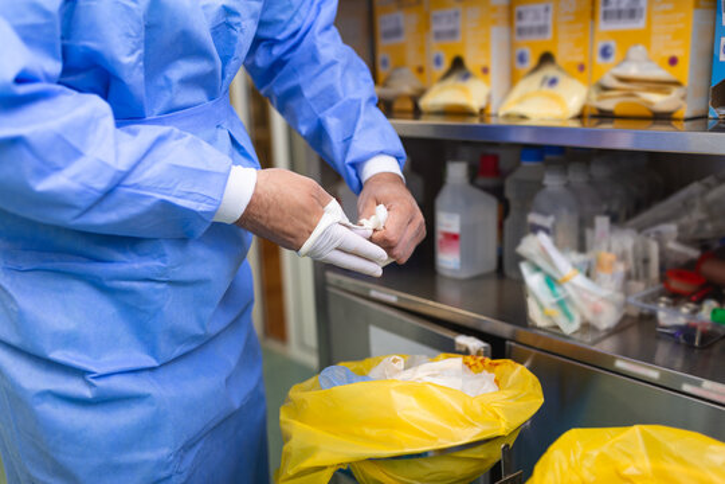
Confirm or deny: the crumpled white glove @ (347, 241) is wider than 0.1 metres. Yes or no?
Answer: No.
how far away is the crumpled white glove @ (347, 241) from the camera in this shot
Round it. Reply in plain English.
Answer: Estimated at 1.2 metres.
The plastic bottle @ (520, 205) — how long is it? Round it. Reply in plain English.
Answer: It measures roughly 0.2 metres.
